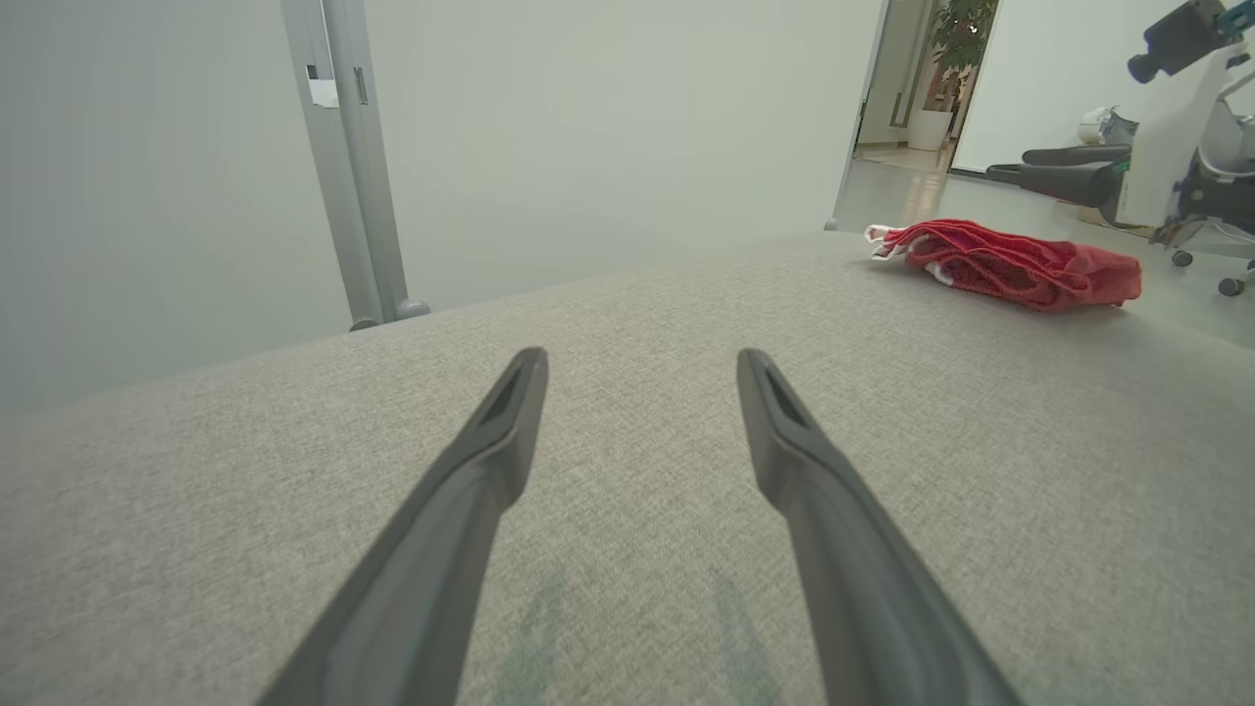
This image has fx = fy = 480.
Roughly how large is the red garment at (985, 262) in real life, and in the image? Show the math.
True size ~ 20.5 cm
Endpoints: (867, 238), (1139, 293)
Size in the image = sqrt((1139 - 867)**2 + (293 - 238)**2) = 278 px
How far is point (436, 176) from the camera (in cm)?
56.4
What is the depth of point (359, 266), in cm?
54.1
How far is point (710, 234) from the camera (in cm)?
90.2
